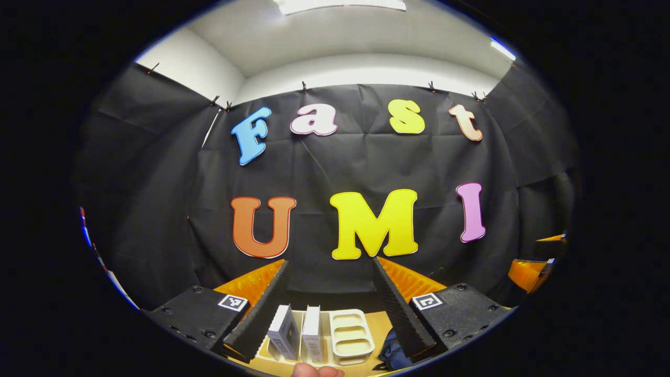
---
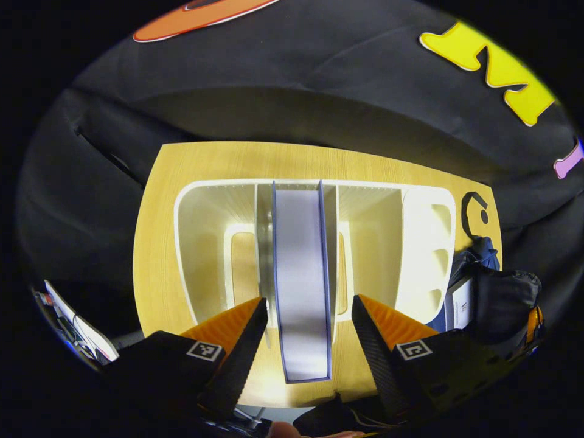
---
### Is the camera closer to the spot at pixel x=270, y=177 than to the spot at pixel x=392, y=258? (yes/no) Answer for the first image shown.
No.

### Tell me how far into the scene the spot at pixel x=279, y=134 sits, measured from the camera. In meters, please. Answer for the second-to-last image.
0.739 m.

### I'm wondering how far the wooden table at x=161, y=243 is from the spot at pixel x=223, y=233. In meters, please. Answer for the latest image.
0.138 m.

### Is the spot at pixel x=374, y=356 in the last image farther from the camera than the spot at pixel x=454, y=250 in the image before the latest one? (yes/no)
No.

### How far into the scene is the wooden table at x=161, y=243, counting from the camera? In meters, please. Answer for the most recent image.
0.307 m.

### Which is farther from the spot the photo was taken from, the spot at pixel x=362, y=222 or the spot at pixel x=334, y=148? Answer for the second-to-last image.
The spot at pixel x=334, y=148.

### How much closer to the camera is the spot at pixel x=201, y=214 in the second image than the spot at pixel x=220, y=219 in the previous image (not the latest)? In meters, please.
0.423 m.

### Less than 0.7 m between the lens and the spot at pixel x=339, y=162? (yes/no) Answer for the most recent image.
Yes.

